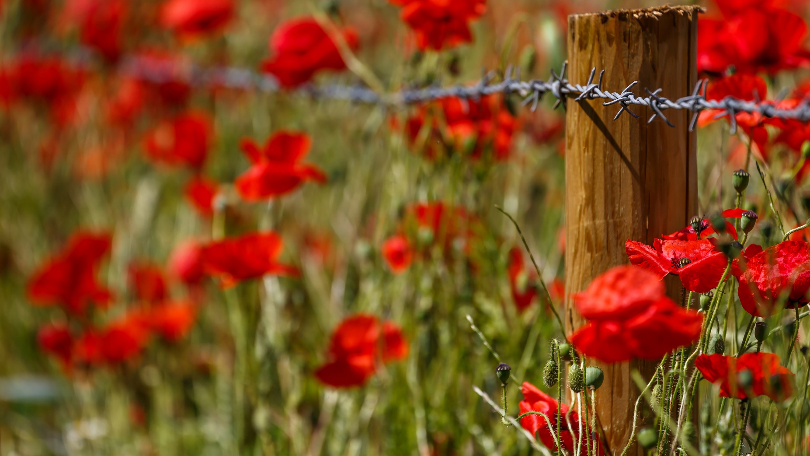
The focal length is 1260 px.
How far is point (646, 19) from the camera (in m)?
0.893
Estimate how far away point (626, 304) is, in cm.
76.1
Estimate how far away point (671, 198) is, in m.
0.914
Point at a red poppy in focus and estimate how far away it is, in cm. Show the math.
Position in the image: (631, 317)
Endpoints: (578, 311), (701, 325)
Size in the image = √((701 − 578)² + (325 − 311)²) = 124 px
Real size ≈ 7.5 cm
Depth = focal length × real size ÷ size in the image = 1260 × 7.5 ÷ 124 = 76.2 cm
